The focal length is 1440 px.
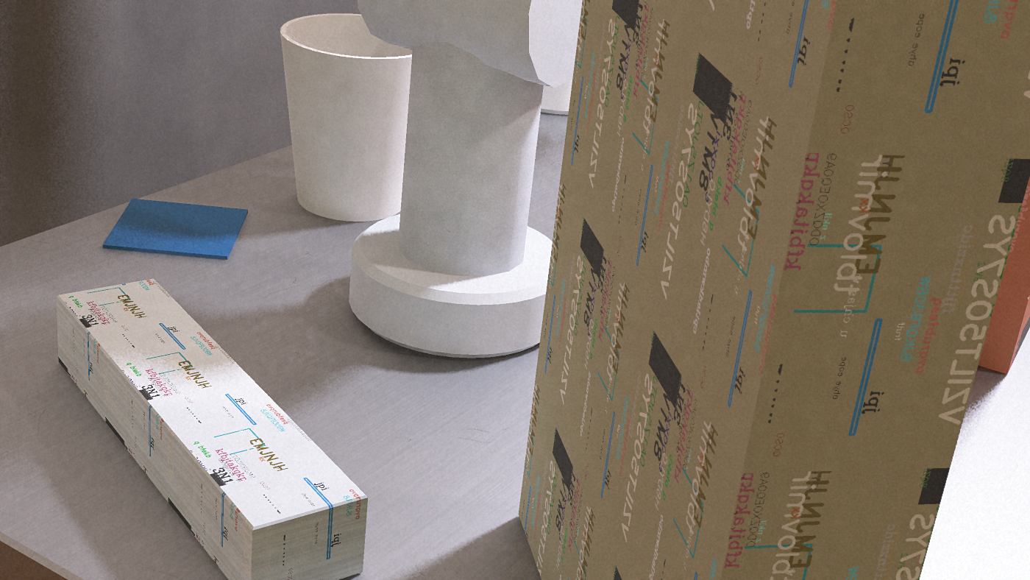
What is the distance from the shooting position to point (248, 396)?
0.581 m

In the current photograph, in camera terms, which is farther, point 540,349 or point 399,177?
point 399,177

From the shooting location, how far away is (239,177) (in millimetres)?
884

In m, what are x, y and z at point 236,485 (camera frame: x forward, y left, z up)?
(0.523, 0.101, -0.071)

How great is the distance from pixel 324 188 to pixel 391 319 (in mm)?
158

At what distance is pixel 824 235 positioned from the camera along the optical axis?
0.327 m

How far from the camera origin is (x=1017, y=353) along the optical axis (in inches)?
30.28

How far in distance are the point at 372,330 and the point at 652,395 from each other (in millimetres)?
316

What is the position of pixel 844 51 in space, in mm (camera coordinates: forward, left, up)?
(308, -70, 51)

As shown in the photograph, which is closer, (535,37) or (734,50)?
(734,50)

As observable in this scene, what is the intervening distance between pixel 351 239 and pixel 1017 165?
53.0 centimetres

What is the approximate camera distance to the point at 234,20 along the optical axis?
1339 mm

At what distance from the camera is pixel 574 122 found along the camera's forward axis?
504 mm

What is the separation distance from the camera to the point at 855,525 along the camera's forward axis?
367mm

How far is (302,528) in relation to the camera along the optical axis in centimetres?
51.4

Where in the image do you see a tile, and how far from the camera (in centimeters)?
(176,229), 80.0 centimeters

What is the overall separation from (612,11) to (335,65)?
13.93 inches

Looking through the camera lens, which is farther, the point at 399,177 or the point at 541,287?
the point at 399,177
